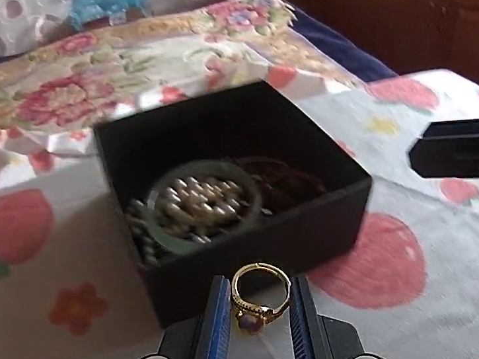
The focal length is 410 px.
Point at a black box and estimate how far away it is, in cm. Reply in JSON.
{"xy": [241, 121], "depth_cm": 29.3}
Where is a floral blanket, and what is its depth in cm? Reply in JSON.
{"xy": [17, 121], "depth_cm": 87.5}
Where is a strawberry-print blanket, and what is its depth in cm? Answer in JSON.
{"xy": [2, 291], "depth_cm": 21.4}
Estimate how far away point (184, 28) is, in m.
1.25
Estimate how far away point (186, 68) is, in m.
1.06
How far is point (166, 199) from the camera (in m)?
0.24
